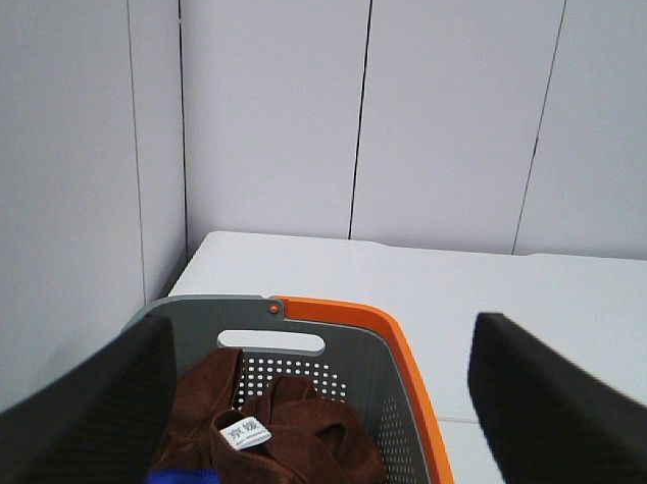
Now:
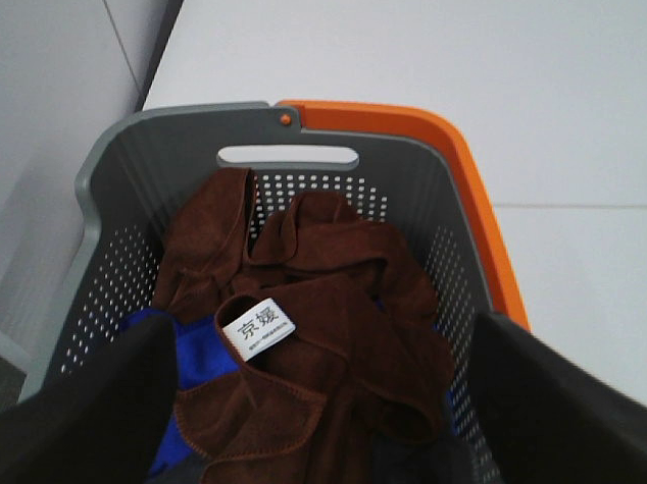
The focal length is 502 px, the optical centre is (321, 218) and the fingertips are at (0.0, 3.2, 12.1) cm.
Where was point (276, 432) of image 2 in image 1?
out of view
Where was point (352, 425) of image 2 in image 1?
out of view
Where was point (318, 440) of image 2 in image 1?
out of view
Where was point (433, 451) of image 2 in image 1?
out of view
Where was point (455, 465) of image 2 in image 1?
out of view
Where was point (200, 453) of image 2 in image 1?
out of view
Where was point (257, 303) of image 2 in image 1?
[243, 418]
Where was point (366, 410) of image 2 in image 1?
out of view
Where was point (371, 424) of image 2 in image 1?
out of view
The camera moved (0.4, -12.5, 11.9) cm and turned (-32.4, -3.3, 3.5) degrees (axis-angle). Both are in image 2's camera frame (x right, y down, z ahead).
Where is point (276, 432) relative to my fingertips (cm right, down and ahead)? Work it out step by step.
In image 1: out of view, so can't triangulate
Estimated depth ≈ 26.8 cm
Right of the camera = (x - centre x) × depth / focal length = (276 - 321) × 26.8 / 502 = -2.4 cm
Down from the camera = (y - centre y) × depth / focal length = (432 - 218) × 26.8 / 502 = 11.4 cm
Offset = (right, down, depth) - fingertips = (-2.4, 11.4, 26.8) - (0.0, 3.2, 12.1) = (-2.4, 8.2, 14.7) cm
Is that point where the fingertips would close? no
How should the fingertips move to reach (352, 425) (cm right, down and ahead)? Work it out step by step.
In image 1: out of view, so can't triangulate
Estimated depth ≈ 30.9 cm
Right of the camera = (x - centre x) × depth / focal length = (352 - 321) × 30.9 / 502 = 1.9 cm
Down from the camera = (y - centre y) × depth / focal length = (425 - 218) × 30.9 / 502 = 12.7 cm
Offset = (right, down, depth) - fingertips = (1.9, 12.7, 30.9) - (0.0, 3.2, 12.1) = (1.9, 9.5, 18.8) cm
Is that point where the fingertips would close? no
